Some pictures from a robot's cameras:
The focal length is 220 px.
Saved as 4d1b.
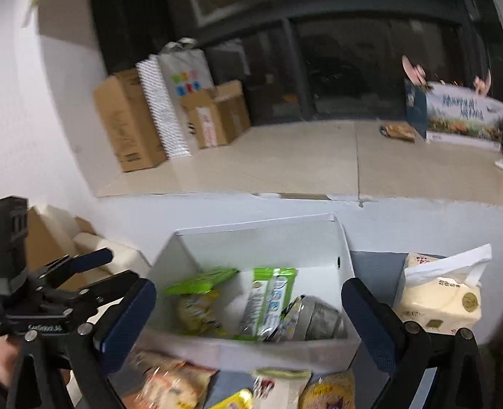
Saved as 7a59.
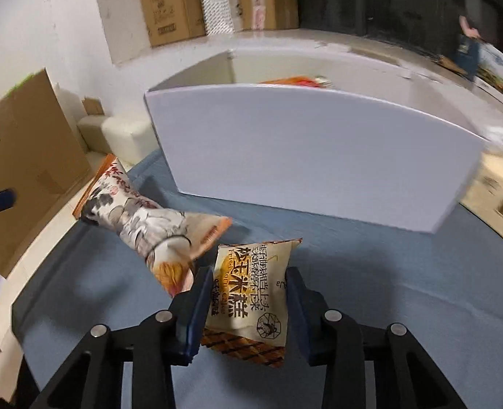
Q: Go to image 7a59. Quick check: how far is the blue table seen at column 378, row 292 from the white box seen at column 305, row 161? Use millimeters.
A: 122
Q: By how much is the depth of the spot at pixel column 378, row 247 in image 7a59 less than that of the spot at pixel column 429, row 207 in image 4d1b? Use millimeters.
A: 103
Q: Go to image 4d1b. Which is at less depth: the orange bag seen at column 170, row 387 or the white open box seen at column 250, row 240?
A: orange bag
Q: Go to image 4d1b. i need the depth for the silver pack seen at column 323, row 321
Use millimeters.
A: 254
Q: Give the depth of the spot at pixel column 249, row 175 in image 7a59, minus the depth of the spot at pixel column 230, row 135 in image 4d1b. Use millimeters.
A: -568
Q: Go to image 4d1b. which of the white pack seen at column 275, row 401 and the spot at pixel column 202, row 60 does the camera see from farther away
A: spot at pixel column 202, row 60
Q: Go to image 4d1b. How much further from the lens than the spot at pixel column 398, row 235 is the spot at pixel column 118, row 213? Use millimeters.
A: 365
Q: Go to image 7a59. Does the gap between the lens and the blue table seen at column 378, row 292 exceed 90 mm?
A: Yep.
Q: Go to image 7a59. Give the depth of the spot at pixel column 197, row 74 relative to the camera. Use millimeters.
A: 229
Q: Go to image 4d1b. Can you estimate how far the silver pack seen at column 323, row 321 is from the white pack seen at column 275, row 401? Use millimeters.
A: 122
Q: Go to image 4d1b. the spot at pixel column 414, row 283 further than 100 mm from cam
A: Yep.
